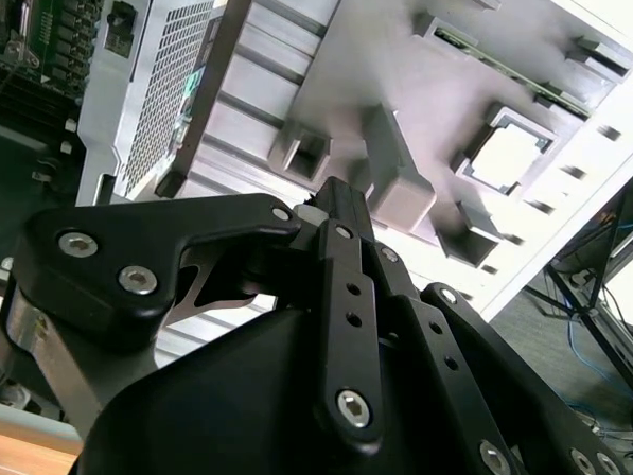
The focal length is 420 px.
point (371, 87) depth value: 328 millimeters
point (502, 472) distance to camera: 65 millimeters
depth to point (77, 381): 66 millimeters
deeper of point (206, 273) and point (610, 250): Point (610, 250)
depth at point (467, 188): 373 millimeters
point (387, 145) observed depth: 278 millimeters
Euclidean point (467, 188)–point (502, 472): 335 millimeters
